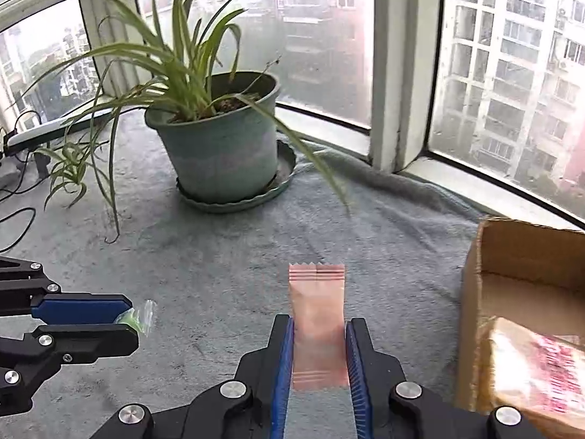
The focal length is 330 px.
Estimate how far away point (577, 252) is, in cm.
23.3
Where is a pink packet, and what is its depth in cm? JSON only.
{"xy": [315, 285], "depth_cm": 12.8}
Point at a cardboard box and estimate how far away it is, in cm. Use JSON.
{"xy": [550, 280], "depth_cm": 25.9}
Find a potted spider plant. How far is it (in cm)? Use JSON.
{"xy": [216, 122], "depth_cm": 27.7}
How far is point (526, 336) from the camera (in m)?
0.196
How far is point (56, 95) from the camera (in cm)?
62.1
